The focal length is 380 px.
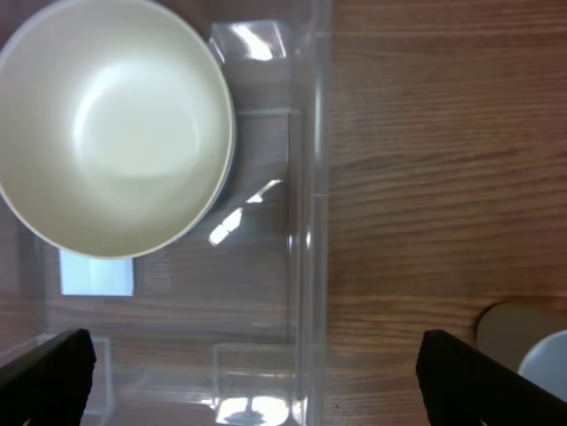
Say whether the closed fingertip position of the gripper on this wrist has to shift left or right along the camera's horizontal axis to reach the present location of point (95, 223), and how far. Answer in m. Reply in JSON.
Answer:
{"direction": "left", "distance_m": 0.132}

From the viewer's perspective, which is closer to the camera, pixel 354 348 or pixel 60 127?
pixel 60 127

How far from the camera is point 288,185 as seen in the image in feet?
1.085

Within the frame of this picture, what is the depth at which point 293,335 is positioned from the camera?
343 mm

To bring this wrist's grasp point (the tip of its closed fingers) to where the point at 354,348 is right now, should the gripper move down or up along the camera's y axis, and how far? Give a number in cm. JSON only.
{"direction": "down", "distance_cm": 8.4}

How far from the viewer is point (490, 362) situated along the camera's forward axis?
7.6 centimetres

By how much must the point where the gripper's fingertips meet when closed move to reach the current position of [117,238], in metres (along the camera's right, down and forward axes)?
(-0.110, -0.016, 0.170)

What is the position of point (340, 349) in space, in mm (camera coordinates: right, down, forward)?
(50, 120, 343)

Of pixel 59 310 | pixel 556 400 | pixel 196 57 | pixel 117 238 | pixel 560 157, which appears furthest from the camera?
pixel 59 310

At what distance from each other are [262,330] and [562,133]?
293 mm

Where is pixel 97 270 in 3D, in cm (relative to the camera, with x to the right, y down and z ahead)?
(-17.2, 5.3, 34.0)

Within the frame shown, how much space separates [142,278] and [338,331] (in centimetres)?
18.2

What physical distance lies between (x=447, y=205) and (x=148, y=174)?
0.245m

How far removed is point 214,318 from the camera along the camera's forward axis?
34.4 cm

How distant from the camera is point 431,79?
320 millimetres

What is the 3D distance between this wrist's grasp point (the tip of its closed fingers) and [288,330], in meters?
0.258

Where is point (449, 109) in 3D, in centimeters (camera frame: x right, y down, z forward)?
(13.3, -8.4, 32.2)

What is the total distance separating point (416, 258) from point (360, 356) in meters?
0.099

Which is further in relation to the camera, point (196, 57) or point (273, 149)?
point (273, 149)

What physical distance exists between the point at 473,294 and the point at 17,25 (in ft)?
1.525

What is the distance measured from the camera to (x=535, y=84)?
318 mm

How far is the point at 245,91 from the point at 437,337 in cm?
27.6

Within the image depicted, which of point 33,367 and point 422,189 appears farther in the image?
point 422,189

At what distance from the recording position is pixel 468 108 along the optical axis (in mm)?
321

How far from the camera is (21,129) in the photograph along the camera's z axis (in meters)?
0.252

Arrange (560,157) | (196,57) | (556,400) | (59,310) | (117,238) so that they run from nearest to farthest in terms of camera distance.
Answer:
1. (556,400)
2. (196,57)
3. (117,238)
4. (560,157)
5. (59,310)

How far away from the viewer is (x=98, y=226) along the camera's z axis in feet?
0.891
